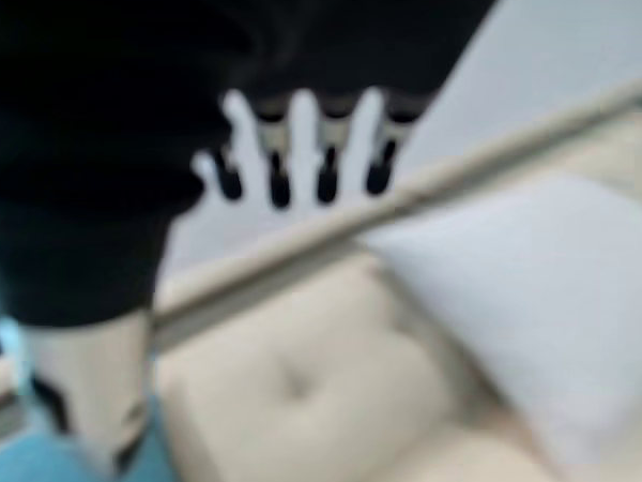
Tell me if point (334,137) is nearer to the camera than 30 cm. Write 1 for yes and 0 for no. 1
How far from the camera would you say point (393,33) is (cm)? 7.6 cm
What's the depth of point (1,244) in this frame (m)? 0.054 m
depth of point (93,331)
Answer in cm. 6.6 cm
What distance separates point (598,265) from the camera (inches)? 18.0 in
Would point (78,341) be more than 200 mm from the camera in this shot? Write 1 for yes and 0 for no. 0
